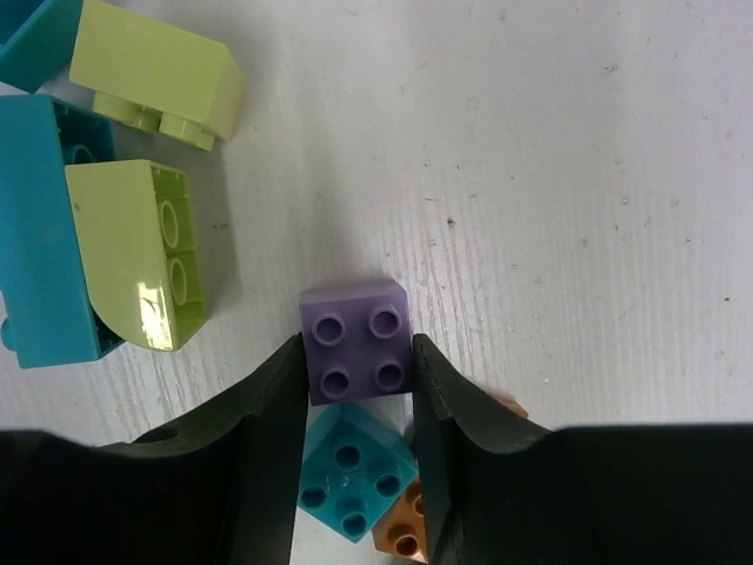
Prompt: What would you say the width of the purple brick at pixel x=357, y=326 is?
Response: Best guess: 3.1 cm.

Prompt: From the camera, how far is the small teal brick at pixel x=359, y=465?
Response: Somewhere near 13.9 cm.

